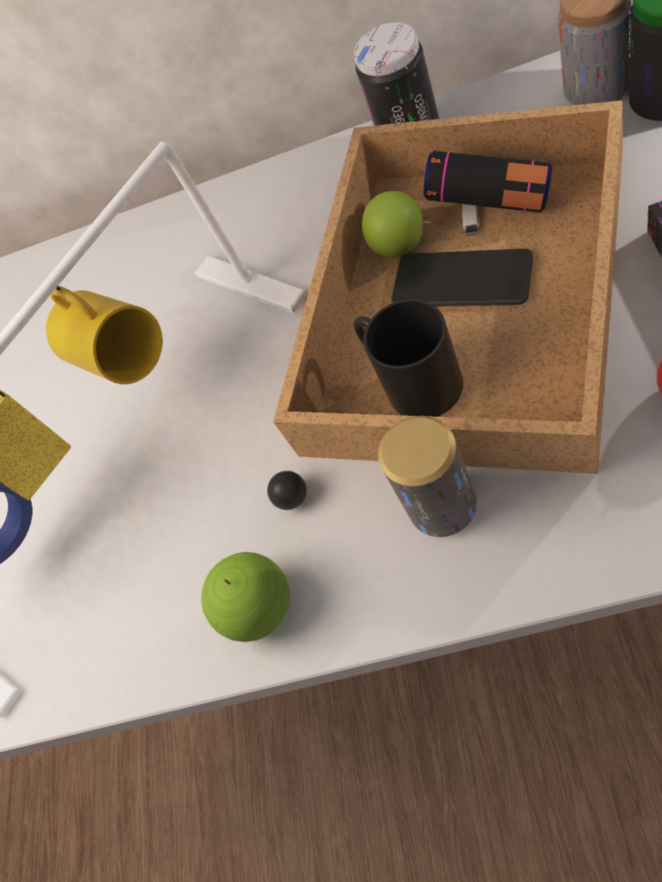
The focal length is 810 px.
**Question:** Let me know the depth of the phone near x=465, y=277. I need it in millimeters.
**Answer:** 881

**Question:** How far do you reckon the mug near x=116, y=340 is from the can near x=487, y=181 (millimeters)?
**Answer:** 436

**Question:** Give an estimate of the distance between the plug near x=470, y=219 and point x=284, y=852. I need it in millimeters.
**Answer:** 1060

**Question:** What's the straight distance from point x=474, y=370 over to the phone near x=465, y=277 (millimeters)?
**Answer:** 117

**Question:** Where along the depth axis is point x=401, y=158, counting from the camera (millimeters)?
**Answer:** 967

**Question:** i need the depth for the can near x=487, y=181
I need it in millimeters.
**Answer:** 869

